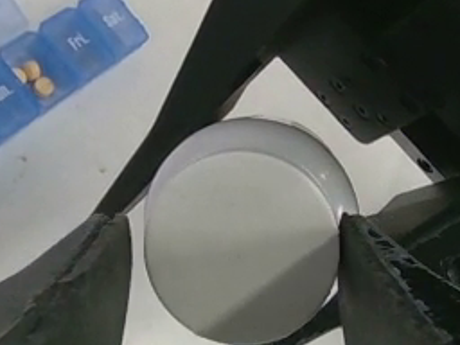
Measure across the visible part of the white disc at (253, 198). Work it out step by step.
Real span ≈ 4.5 cm
Endpoints: (208, 338), (278, 123)
Apparent span = √((278 - 208)² + (338 - 123)²) = 226 px
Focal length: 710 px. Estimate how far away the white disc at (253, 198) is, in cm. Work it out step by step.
Depth = focal length × real span / apparent span = 710 × 4.5 / 226 = 14.1 cm
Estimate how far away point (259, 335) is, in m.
0.14
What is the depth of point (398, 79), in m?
0.17
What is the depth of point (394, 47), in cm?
16.2
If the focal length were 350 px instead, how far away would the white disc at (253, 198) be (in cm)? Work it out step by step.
Depth = focal length × real span / apparent span = 350 × 4.5 / 226 = 7.0 cm
